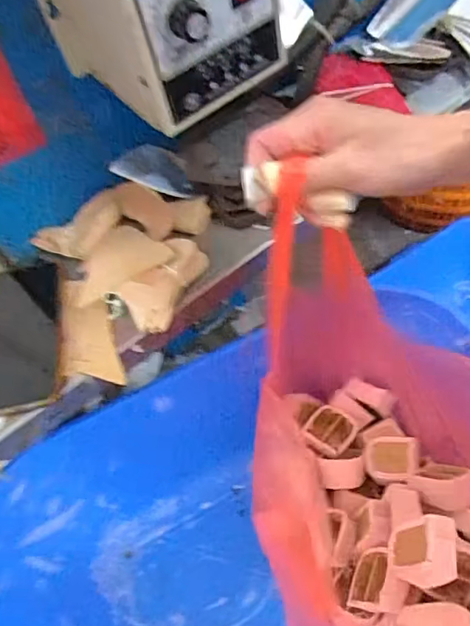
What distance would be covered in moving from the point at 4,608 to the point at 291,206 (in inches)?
19.25

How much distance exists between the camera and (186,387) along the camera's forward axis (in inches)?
25.70

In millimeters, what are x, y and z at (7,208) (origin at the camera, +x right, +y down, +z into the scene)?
(-215, -100, 576)

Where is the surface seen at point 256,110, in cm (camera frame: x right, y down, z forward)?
(2.8, -21.8, 60.9)

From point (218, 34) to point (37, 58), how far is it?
0.161m

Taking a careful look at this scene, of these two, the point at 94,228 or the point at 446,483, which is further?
the point at 94,228

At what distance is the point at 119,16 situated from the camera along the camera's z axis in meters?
0.399

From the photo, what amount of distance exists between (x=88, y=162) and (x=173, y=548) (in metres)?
0.465

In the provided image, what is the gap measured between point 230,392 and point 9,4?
0.432 meters

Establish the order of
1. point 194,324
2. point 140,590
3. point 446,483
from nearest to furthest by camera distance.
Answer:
point 446,483 < point 194,324 < point 140,590

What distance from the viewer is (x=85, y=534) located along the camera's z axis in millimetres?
675

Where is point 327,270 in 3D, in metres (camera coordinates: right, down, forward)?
(0.116, -0.050, 0.650)

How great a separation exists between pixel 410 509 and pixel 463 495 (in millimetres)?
55

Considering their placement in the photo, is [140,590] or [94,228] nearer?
[94,228]

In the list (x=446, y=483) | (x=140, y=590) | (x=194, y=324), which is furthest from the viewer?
(x=140, y=590)

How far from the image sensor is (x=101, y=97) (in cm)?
53.8

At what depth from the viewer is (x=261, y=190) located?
1.082ft

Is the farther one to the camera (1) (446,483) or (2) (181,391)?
(2) (181,391)

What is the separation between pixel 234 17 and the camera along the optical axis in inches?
17.14

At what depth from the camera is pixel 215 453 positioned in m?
0.707

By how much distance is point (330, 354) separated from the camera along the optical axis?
69.1 cm

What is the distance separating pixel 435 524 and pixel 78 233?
0.460 meters

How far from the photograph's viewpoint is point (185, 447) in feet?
2.282
